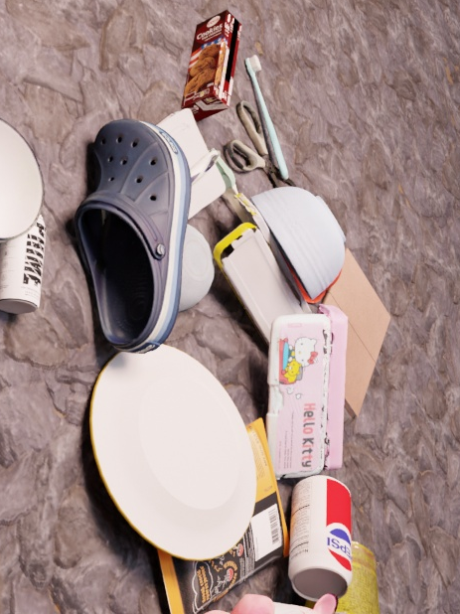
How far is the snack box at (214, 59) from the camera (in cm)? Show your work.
Edges: (223, 10), (201, 119)
Real size across the view ≈ 14.0 cm
Apparent size = √((223 - 201)² + (119 - 10)²) = 111 px
Focal length ≈ 910 px
Distance = focal length · real size / apparent size = 910 · 14.0 / 111 = 114.8 cm
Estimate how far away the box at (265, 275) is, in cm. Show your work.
Edges: (224, 193), (299, 314)
Real size across the view ≈ 17.4 cm
Apparent size = √((299 - 224)² + (314 - 193)²) = 142 px
Distance = focal length · real size / apparent size = 910 · 17.4 / 142 = 111.5 cm
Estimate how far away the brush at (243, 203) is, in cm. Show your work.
Edges: (224, 146), (281, 256)
Real size across the view ≈ 15.7 cm
Apparent size = √((281 - 224)² + (256 - 146)²) = 124 px
Distance = focal length · real size / apparent size = 910 · 15.7 / 124 = 115.2 cm
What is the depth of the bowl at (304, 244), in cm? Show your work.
Edges: (264, 191), (320, 300)
Real size across the view ≈ 15.1 cm
Apparent size = √((320 - 264)² + (300 - 191)²) = 123 px
Distance = focal length · real size / apparent size = 910 · 15.1 / 123 = 111.7 cm
